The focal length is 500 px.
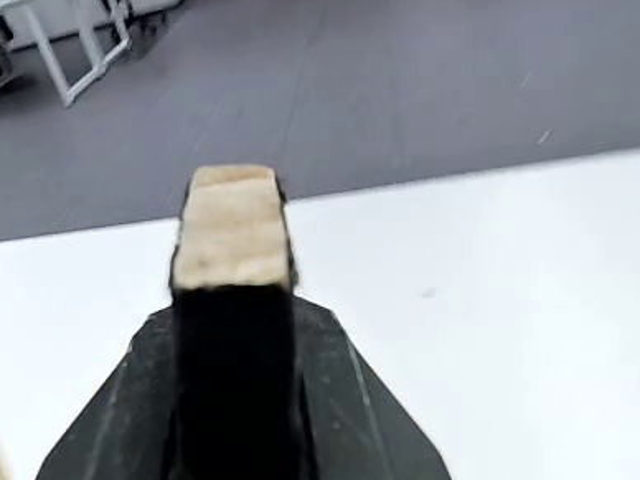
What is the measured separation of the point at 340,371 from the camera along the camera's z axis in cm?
7.4

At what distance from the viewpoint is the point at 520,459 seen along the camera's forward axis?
0.25 metres

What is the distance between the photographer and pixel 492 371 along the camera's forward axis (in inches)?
11.36

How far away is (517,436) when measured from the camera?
256mm

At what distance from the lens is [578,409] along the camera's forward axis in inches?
10.36

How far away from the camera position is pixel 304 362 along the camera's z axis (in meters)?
0.07

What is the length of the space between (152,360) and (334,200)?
384mm

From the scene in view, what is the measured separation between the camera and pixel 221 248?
6.2 cm

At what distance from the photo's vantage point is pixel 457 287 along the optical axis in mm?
346

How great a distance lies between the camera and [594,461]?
0.24 m

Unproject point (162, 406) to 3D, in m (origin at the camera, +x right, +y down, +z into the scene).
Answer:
(-0.022, 0.023, 0.066)

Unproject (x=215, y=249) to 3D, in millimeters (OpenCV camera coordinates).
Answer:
(-13, 1, 62)

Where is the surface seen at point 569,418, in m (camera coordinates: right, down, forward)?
(0.121, 0.088, 0.260)
